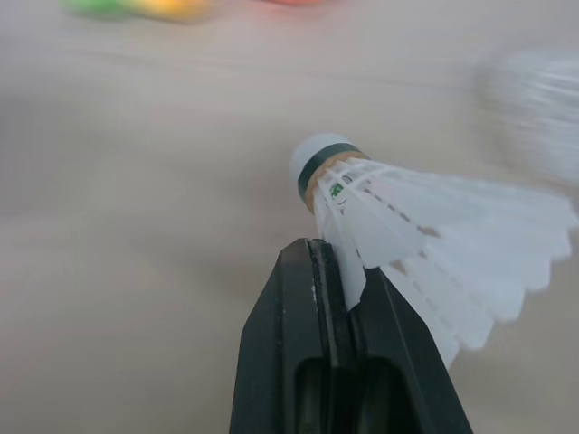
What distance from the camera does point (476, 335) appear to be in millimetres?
96

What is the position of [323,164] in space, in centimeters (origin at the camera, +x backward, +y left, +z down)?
(-10.9, -1.0, -1.7)

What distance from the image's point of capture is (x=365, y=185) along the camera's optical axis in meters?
0.094

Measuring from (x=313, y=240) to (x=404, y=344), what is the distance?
0.035m

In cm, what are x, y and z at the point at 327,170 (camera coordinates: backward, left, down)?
(-10.6, -1.0, -1.4)

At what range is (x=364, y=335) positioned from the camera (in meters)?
0.059

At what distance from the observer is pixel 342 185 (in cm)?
9.7

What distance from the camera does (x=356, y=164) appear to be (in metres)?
0.103

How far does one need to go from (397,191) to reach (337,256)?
0.026 m

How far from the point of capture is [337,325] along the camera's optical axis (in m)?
0.062

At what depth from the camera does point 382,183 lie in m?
0.093

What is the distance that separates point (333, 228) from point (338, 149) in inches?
1.35

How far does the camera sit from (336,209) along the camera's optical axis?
0.304 feet

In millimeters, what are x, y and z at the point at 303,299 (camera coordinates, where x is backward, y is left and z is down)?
(-65, -2, 15)

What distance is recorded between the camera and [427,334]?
63mm
